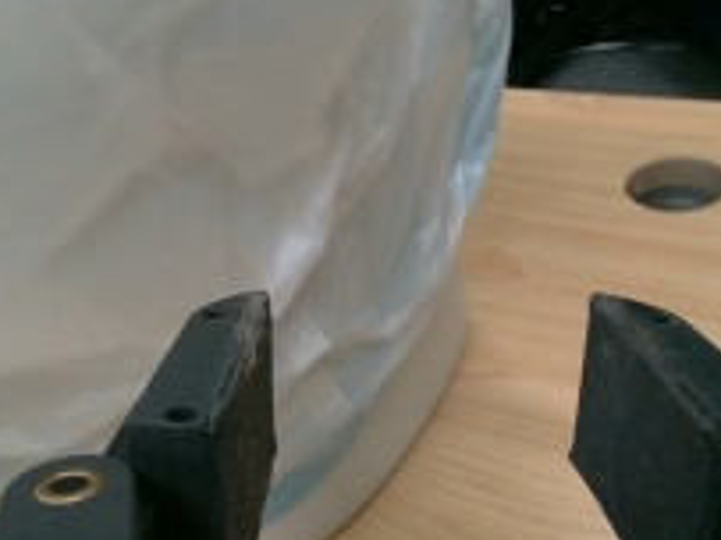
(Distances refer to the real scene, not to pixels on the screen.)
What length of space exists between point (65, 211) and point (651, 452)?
106mm

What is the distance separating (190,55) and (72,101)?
0.021 metres

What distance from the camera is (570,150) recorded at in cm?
44.0

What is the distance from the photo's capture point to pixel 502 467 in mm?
281

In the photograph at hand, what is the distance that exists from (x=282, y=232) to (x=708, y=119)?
347mm

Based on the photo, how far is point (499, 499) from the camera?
10.67 inches

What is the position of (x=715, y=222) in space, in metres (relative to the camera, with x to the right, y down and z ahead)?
(0.167, -0.022, 0.364)

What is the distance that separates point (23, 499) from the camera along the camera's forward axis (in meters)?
0.067

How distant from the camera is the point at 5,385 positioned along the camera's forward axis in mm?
163

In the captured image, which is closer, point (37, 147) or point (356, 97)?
point (37, 147)

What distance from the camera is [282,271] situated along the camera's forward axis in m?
0.170

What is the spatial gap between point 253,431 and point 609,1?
6.494 ft

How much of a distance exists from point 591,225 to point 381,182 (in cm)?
21.5

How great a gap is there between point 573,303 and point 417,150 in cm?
16.6

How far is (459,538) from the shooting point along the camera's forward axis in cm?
26.2

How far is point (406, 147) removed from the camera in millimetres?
199

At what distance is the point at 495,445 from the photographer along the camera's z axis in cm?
29.0

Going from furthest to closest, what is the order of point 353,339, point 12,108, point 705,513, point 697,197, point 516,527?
point 697,197, point 516,527, point 353,339, point 12,108, point 705,513

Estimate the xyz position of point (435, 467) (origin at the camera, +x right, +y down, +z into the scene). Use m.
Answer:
(0.028, 0.075, 0.288)

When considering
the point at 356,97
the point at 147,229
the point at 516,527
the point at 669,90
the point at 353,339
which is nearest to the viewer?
the point at 147,229

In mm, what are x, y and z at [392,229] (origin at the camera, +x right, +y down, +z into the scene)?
(9, -11, 209)

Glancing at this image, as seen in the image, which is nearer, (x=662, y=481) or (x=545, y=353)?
(x=662, y=481)

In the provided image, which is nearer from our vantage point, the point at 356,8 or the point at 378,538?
the point at 356,8
